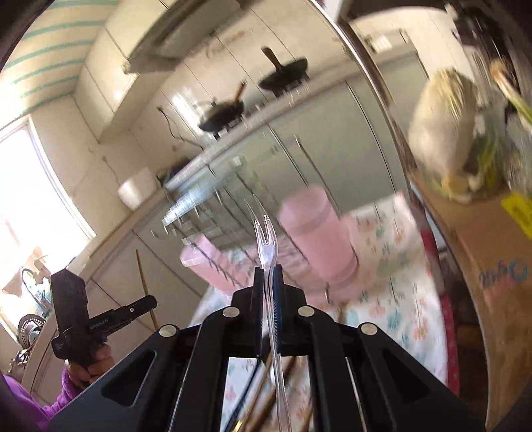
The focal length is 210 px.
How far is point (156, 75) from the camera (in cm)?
106.5
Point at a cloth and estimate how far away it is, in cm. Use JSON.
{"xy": [398, 279], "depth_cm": 23.8}
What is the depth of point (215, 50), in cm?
106.7
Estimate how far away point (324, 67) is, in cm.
102.0
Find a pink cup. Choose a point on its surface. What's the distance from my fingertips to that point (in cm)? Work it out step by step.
Where the fingertips would meet: pixel (268, 276), depth ≈ 12.9 cm
Pink cup: pixel (307, 215), depth ≈ 20.6 cm
Forward = object depth - fingertip depth = 20.6 - 12.9 = 7.7 cm
Right of the fingertips ≈ 4.0 cm
Down from the fingertips ≈ -4.1 cm
Distance = √(forward² + right² + down²) = √(7.7² + 4.0² + (-4.1)²) = 9.6 cm
